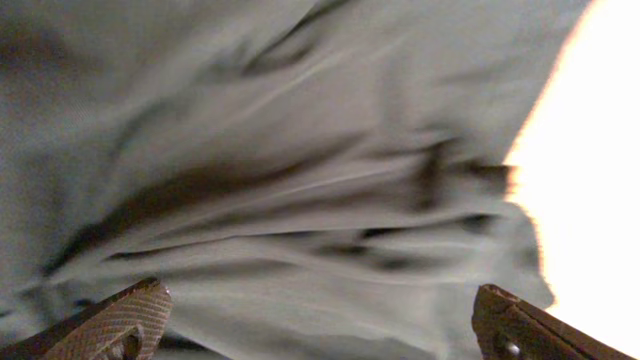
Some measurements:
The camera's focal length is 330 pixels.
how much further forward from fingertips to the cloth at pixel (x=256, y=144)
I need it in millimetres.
~122 millimetres

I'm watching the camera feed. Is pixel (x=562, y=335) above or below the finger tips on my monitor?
Below

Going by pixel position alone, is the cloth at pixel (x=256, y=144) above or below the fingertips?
Above

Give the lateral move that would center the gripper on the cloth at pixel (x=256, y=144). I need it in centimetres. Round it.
Left by 4 centimetres

